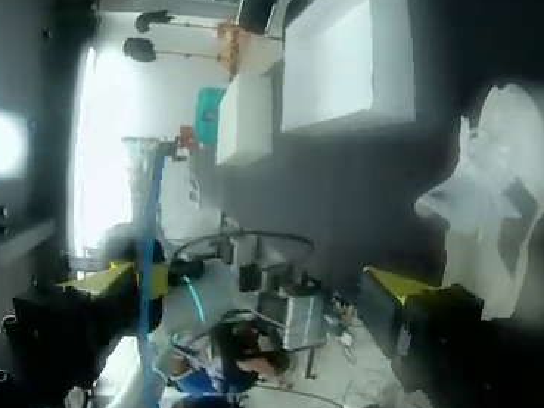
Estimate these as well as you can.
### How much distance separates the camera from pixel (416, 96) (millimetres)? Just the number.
467

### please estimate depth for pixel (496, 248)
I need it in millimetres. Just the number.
259

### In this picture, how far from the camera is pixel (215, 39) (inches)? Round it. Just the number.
167

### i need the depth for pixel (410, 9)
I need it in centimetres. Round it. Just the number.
44

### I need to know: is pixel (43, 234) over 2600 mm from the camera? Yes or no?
Yes

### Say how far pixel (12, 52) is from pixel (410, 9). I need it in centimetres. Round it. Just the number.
405

